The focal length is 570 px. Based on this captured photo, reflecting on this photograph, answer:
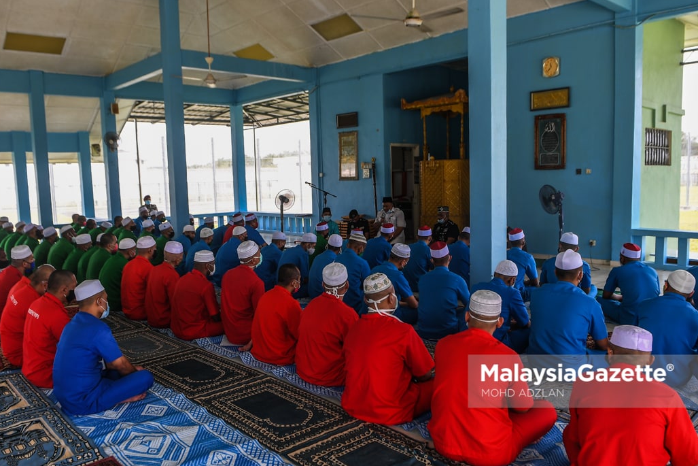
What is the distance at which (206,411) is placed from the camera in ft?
12.3

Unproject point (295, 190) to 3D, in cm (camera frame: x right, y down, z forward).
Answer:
(-217, -175, 2337)

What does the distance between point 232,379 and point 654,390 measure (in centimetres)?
303

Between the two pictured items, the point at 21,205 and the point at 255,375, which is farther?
the point at 21,205

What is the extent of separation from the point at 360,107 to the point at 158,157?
13232 mm

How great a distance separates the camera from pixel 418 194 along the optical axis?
11943 mm

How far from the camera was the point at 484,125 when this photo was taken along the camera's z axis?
16.8 feet

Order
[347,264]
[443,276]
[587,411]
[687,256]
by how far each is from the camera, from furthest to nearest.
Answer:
[687,256], [347,264], [443,276], [587,411]

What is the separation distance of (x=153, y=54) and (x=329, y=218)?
473 cm

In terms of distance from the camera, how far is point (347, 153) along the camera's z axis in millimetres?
12412

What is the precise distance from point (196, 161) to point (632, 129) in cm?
1886

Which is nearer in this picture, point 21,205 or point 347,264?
point 347,264

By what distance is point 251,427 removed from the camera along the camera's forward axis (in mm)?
3474

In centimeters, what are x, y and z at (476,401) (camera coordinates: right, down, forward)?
(62, 82, 275)

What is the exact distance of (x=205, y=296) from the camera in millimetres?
5358

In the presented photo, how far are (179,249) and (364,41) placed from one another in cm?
671

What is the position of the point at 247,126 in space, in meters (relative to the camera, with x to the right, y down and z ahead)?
(-3.54, -3.68, 19.87)

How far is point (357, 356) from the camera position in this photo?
333cm

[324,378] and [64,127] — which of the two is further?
[64,127]

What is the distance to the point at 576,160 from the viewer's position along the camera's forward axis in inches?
349

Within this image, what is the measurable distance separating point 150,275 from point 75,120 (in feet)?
37.1

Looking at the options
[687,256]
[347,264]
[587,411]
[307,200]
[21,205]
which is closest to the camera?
[587,411]

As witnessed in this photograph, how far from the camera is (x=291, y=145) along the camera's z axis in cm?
2346
